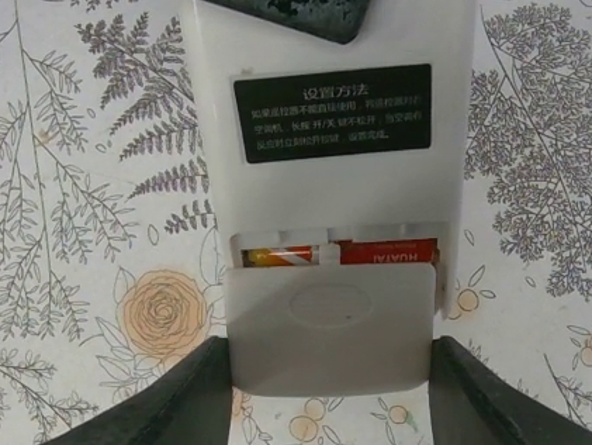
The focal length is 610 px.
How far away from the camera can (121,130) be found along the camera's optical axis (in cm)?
28.4

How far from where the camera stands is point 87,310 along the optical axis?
0.276 meters

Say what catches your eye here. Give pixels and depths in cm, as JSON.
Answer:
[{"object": "remote control", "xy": [336, 185], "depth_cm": 12.5}, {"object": "batteries", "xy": [342, 254], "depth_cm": 13.5}, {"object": "battery cover", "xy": [333, 320], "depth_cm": 13.9}]

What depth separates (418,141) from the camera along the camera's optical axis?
11.9 cm

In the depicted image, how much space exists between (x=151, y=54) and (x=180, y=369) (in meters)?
0.202

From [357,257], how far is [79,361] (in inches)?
7.32

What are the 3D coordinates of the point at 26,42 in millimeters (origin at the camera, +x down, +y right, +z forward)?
(-81, -123, 293)

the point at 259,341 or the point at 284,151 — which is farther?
the point at 259,341

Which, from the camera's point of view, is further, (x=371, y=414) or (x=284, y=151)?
(x=371, y=414)

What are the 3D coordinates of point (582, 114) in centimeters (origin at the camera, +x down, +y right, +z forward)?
(-4.7, 12.6, 26.5)

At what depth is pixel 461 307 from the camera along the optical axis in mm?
260

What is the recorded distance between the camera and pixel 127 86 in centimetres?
28.6

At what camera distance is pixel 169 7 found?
288 mm

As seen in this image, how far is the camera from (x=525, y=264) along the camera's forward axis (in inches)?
10.23

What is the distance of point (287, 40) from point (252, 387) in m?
0.081

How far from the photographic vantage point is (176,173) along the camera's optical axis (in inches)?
10.99

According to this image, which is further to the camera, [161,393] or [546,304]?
[546,304]
